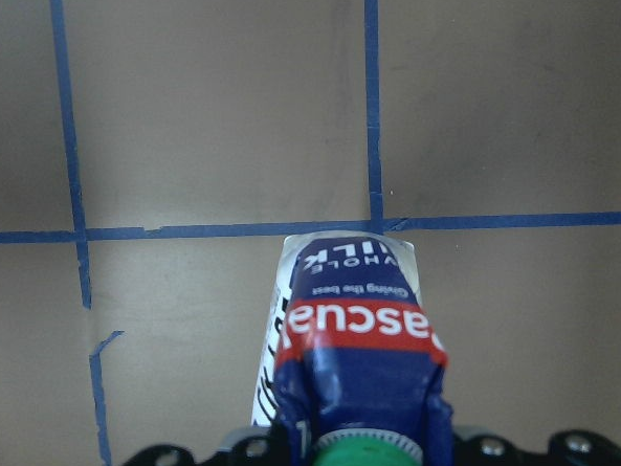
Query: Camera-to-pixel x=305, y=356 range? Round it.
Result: 5in
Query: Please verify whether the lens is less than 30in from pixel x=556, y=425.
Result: yes
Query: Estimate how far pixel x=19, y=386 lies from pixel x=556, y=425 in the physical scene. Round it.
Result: 18in
